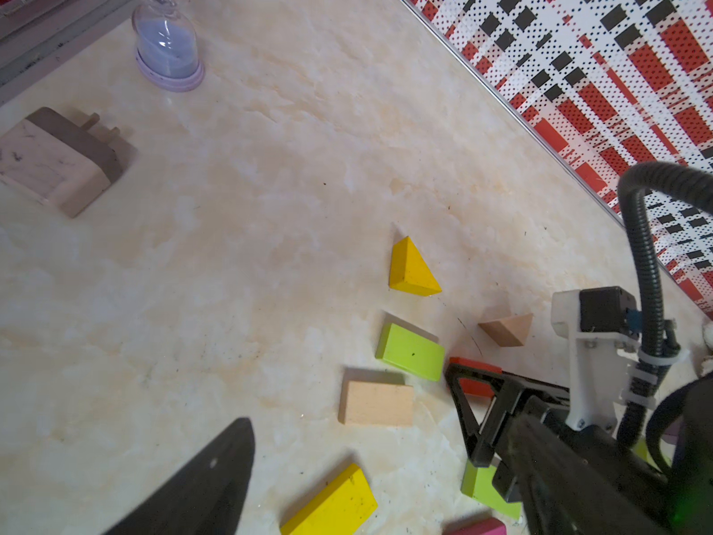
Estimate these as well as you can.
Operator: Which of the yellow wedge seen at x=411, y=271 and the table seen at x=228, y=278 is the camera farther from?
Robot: yellow wedge
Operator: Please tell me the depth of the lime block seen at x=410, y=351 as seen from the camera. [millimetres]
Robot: 260
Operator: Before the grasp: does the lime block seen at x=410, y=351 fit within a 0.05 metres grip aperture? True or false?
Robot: True.
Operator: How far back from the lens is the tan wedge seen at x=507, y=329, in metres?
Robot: 0.302
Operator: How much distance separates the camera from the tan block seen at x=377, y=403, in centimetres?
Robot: 23.6
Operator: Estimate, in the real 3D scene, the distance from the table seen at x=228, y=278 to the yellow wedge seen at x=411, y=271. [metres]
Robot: 0.145
